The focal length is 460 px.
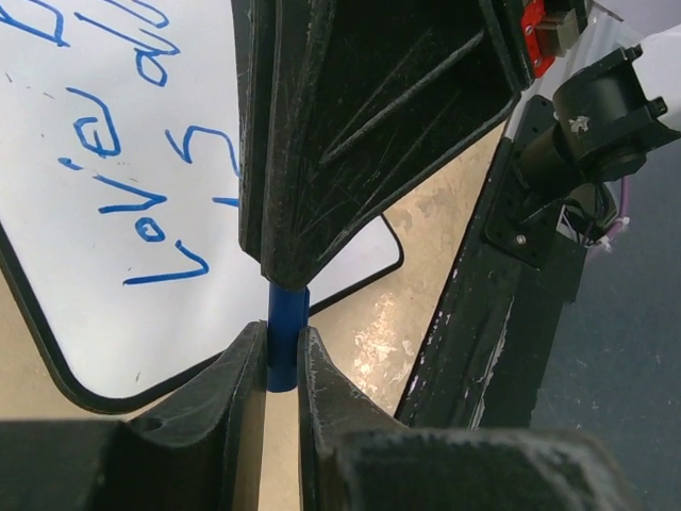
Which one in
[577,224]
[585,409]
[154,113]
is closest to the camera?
[154,113]

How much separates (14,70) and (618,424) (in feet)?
1.742

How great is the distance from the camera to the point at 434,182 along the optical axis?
466 mm

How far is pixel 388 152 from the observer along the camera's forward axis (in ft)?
0.399

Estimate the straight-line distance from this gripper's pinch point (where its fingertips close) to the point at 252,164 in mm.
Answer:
56

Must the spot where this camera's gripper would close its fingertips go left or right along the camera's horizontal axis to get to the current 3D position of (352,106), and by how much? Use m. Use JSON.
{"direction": "right", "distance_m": 0.022}

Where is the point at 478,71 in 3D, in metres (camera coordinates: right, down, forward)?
(0.034, -0.046, 0.117)

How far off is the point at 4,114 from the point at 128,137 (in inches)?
2.30

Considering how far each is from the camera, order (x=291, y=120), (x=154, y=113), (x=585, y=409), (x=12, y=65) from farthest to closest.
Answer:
(x=585, y=409)
(x=154, y=113)
(x=12, y=65)
(x=291, y=120)

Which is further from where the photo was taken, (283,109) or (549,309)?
(549,309)

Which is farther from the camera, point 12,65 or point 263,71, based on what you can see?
point 12,65

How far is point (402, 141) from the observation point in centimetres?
12.2

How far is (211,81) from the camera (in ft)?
1.049

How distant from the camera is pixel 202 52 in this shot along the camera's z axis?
329 mm

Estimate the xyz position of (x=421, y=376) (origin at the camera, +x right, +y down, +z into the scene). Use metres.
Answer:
(0.069, 0.104, 0.398)

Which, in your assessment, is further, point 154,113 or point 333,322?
point 333,322

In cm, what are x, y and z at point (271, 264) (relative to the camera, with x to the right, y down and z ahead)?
(-1.8, 0.2, 11.9)

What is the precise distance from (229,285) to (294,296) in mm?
113

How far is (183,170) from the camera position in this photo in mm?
257

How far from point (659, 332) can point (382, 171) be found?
48.3 centimetres

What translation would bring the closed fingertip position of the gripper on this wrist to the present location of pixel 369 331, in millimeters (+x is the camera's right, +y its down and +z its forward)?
(44, 41, 253)

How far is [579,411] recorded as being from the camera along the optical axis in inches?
16.83

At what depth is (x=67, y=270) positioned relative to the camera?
0.180 meters

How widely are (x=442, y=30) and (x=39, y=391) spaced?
34.8 centimetres

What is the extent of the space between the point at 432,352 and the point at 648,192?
0.334 meters

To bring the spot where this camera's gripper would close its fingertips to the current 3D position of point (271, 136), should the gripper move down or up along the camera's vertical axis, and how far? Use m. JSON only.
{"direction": "up", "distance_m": 0.054}

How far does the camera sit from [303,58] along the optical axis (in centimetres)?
9.5
